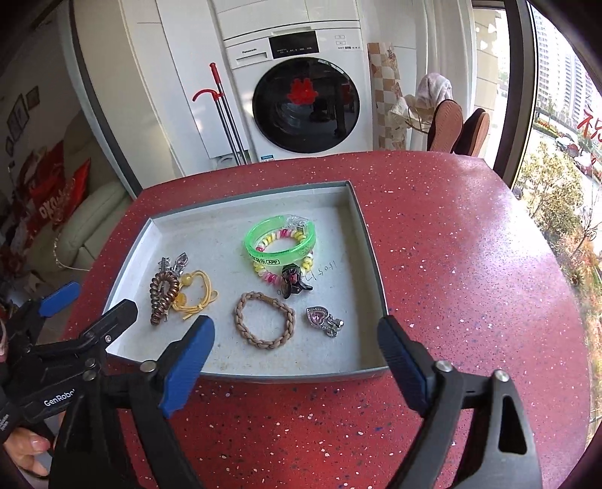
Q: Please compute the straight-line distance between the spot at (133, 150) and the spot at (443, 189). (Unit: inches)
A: 43.4 in
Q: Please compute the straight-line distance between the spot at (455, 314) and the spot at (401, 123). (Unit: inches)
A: 33.0 in
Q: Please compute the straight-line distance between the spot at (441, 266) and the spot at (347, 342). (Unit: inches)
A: 5.0 in
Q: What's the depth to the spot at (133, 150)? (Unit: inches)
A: 29.6 in
